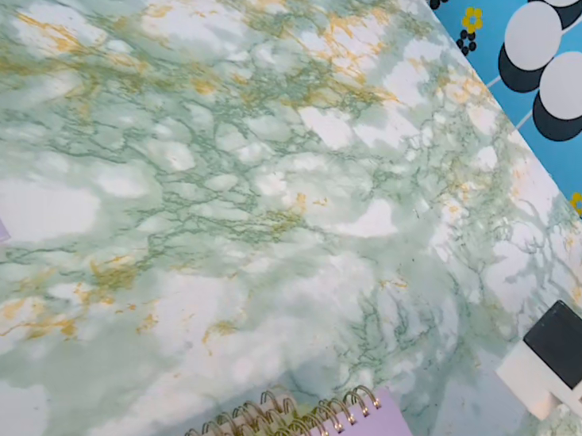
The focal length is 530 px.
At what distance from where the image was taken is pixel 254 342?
30.2cm

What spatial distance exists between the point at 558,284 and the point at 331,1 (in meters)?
0.357

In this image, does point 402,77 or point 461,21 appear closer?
point 402,77

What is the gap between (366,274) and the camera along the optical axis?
0.374 m

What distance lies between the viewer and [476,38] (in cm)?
76.2

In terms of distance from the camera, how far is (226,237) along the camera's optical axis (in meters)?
0.336

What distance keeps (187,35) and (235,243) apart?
0.562 feet

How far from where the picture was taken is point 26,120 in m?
0.318

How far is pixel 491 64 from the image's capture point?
0.751 m

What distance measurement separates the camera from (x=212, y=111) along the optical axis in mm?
393

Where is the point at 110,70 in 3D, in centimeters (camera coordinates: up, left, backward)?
(8.4, 10.9, -36.9)

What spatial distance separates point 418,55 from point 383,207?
10.16 inches

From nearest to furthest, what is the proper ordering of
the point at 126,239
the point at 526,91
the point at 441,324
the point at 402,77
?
the point at 126,239 → the point at 441,324 → the point at 402,77 → the point at 526,91

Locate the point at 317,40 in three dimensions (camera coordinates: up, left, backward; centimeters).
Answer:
(15.3, -3.0, -52.0)

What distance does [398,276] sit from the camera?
38.9cm

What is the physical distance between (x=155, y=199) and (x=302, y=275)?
97 millimetres

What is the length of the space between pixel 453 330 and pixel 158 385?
8.74 inches

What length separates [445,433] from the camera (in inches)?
12.81

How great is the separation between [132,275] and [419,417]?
189 mm

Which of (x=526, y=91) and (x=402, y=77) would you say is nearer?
(x=402, y=77)

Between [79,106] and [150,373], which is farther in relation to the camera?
[79,106]

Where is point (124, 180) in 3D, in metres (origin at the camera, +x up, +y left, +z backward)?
(0.018, 0.091, -0.325)

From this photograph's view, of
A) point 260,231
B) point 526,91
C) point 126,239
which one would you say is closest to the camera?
point 126,239
